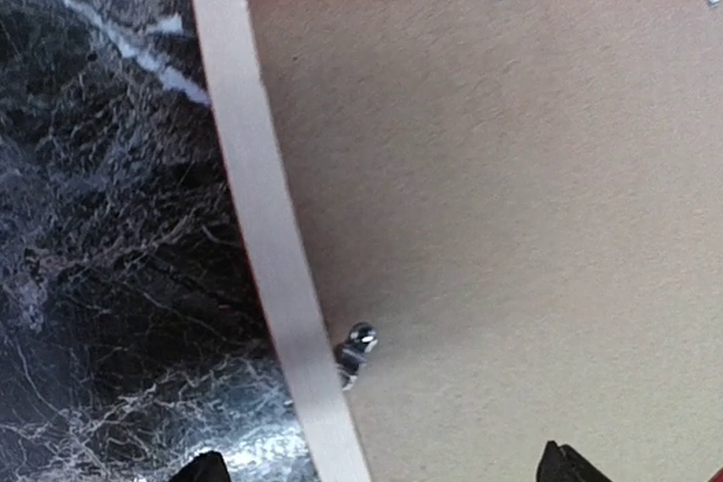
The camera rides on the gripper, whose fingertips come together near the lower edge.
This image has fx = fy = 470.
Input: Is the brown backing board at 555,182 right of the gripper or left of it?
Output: The brown backing board at 555,182? right.
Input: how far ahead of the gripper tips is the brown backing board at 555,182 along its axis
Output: 9.5cm forward.
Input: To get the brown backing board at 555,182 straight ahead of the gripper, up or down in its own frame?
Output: Shift up.
